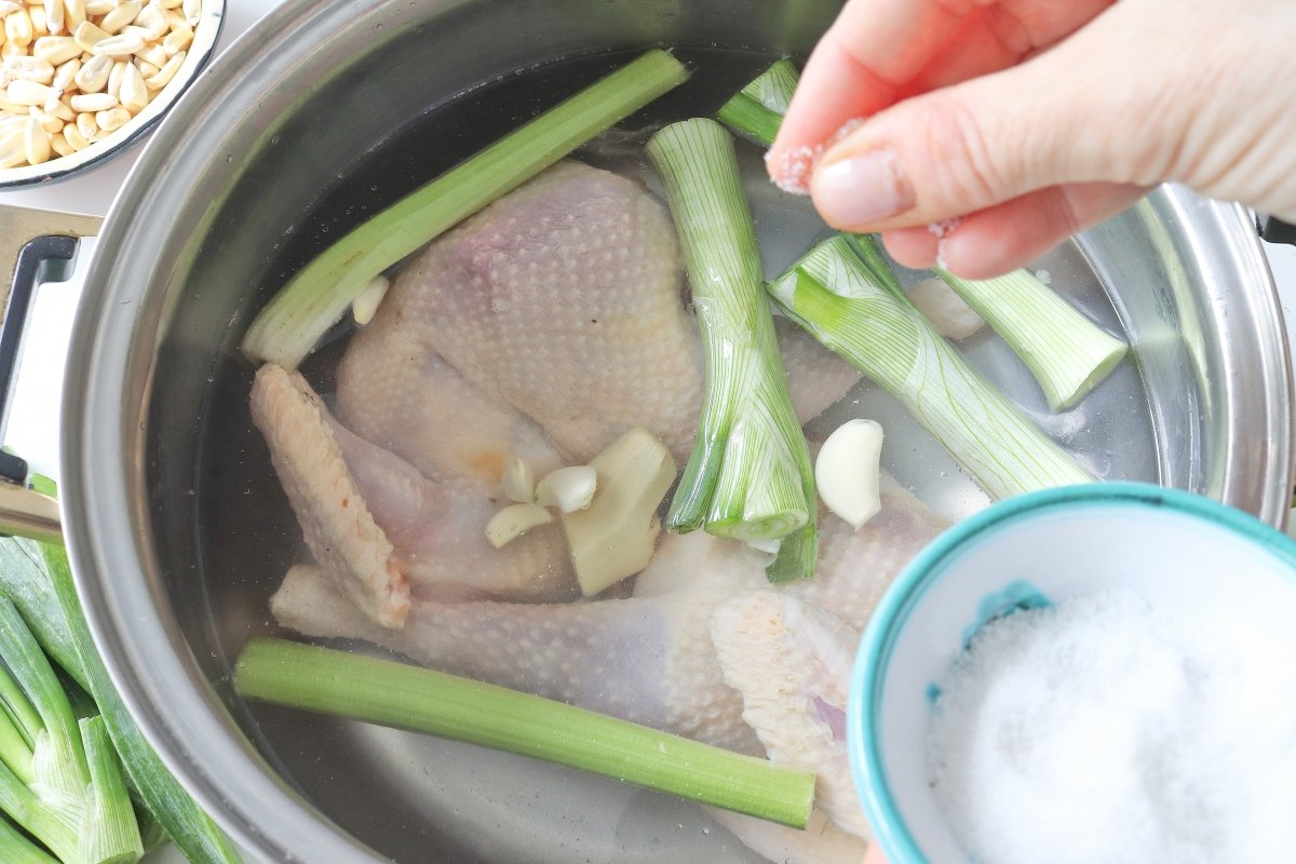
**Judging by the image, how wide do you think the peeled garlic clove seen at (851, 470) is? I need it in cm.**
1.6 cm.

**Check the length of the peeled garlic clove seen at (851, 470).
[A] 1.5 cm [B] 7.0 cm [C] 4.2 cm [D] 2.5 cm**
[D]

